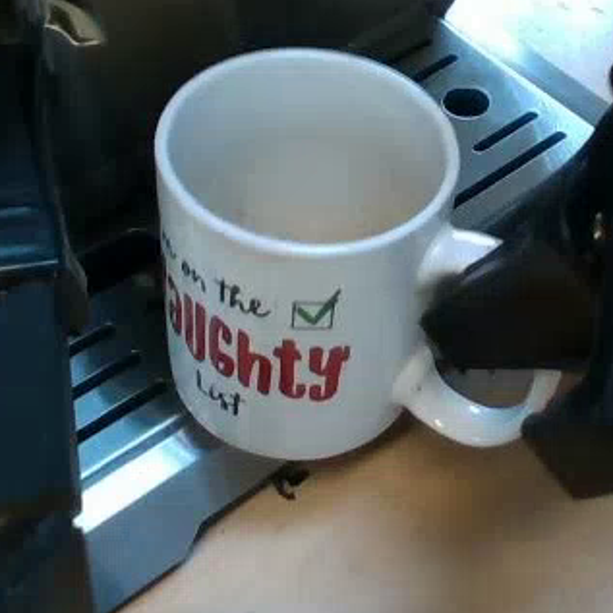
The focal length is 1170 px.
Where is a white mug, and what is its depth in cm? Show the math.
Position in the image: (308, 167)
Edge pixels: (340, 52), (368, 440)
Apparent size = √((368 - 340)² + (440 - 52)²) = 389 px
Real size ≈ 11.6 cm
Depth = focal length × real size / apparent size = 1170 × 11.6 / 389 = 34.9 cm
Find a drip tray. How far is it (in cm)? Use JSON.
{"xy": [161, 476], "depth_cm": 36.8}
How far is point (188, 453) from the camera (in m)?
0.37
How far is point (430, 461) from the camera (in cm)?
43.5
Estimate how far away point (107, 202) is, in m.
0.44
